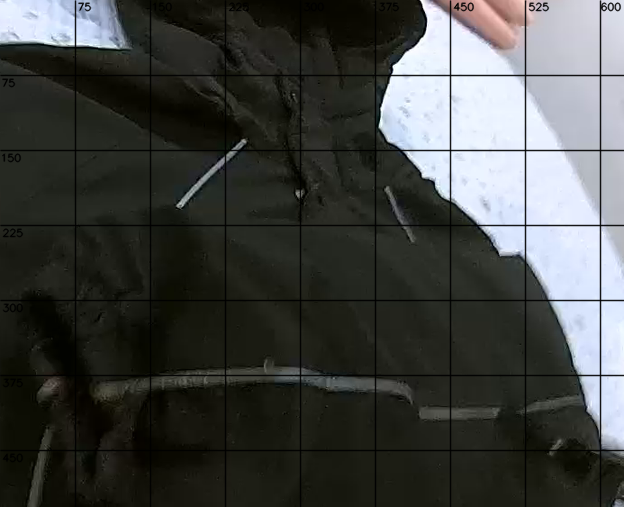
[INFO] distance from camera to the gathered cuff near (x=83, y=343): 14 cm
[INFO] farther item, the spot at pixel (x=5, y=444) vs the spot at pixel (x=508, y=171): the spot at pixel (x=508, y=171)
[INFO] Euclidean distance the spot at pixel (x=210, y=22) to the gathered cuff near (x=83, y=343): 28 cm
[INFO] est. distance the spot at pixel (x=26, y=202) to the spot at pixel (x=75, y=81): 9 cm
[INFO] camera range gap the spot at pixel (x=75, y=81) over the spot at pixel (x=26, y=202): 5 cm
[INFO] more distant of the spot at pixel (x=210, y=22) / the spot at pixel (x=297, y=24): the spot at pixel (x=297, y=24)
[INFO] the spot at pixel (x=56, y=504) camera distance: 15 cm
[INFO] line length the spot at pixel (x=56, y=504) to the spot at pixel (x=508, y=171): 75 cm
